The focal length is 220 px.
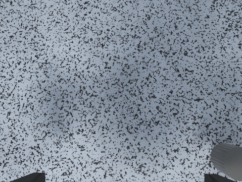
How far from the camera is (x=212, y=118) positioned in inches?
7.97

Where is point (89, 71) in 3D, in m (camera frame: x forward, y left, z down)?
(0.217, 0.030, -0.019)

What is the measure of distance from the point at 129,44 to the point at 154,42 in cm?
2.4

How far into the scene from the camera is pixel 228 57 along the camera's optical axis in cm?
20.8

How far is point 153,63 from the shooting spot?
0.213 metres

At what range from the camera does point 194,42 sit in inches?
8.38

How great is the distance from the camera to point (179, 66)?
0.211 metres

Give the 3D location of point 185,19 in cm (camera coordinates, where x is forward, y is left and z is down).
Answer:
(21.6, -6.4, -6.9)

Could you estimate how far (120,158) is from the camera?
204 millimetres

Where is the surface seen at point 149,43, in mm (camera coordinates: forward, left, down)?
(216, -28, -46)

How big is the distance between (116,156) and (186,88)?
0.090 metres

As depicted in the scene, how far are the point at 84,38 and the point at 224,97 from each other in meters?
0.145

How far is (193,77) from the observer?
0.209 meters

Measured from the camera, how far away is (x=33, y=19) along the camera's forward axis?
0.229 metres

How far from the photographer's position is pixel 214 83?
8.12 inches
